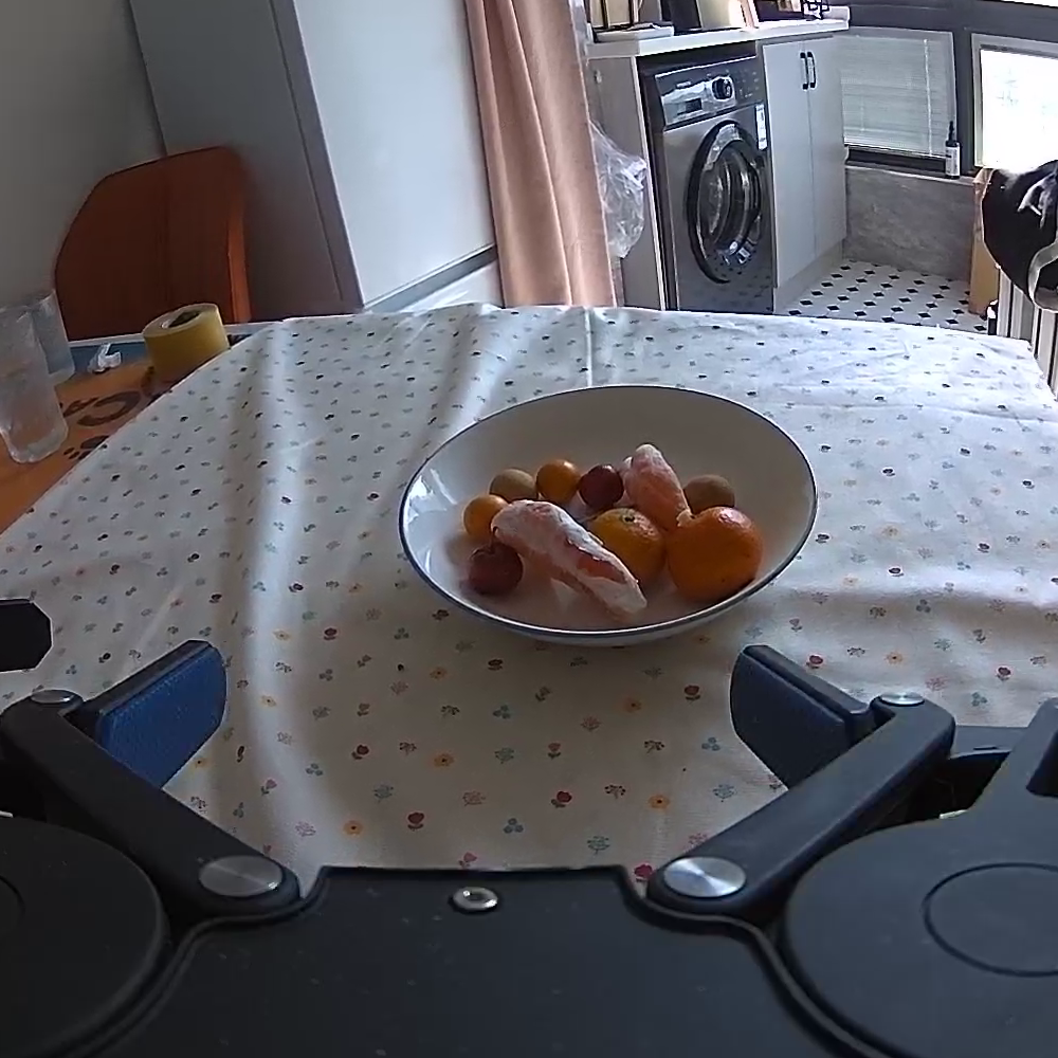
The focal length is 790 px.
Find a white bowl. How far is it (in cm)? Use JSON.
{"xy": [700, 432], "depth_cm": 43.7}
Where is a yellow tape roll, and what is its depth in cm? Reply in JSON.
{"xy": [188, 335], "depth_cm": 71.9}
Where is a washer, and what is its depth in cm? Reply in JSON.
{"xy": [706, 116], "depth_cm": 181.0}
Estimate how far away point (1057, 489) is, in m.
0.36
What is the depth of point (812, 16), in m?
2.26
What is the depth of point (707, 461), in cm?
42.7
